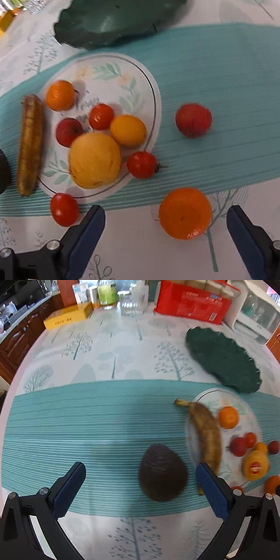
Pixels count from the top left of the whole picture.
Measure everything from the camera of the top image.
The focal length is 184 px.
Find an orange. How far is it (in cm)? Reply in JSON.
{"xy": [184, 212], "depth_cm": 14.3}
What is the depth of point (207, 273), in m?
0.161
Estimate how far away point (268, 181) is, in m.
0.172
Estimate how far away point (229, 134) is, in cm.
18.5
